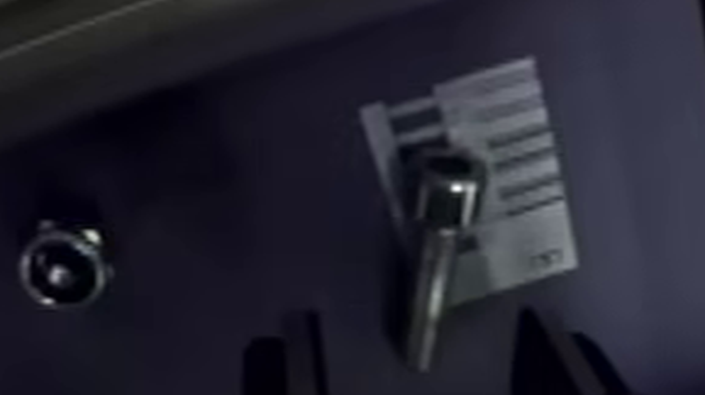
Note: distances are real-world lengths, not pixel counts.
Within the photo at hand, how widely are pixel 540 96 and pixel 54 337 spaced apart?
0.380 ft

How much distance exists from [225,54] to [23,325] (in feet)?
0.272

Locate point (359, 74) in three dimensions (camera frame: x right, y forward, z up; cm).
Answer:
(0.2, 17.8, 2.4)

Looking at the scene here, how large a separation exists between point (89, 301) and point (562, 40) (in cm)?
10.7

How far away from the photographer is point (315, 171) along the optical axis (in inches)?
7.34

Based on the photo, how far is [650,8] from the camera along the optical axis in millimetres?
176

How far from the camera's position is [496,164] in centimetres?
18.9

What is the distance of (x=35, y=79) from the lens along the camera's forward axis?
0.178 meters

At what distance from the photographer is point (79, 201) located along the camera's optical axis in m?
0.185

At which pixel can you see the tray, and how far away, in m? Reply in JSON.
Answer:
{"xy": [201, 106], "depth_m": 0.179}

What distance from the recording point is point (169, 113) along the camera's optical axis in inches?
7.04

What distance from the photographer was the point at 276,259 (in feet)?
0.639

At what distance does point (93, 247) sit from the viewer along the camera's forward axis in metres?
0.178

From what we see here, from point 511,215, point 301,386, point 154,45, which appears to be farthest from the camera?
point 511,215

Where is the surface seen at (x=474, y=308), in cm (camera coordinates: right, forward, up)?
(2.7, 20.4, -2.4)

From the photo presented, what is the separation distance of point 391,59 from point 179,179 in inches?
1.90

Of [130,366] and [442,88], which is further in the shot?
[130,366]

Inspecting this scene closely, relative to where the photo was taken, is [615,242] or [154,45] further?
[615,242]
